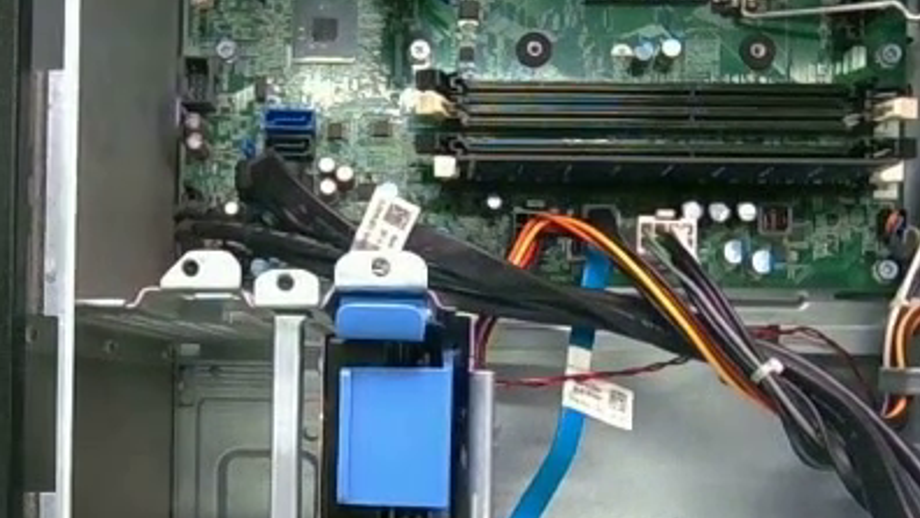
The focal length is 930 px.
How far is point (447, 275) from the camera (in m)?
0.251
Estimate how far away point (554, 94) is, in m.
0.307
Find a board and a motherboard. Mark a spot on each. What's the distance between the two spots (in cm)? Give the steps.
Board: pixel (289, 33), depth: about 31.5 cm
Motherboard: pixel (491, 19), depth: about 31.3 cm
Offset in the image plane: about 6.9 cm
Depth offset = 31.5 - 31.3 = 0.2 cm
Straight-line distance = sqrt(offset in the image plane^2 + depth offset^2) = sqrt(6.9^2 + 0.2^2) = 6.9 cm
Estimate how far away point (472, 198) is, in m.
0.308
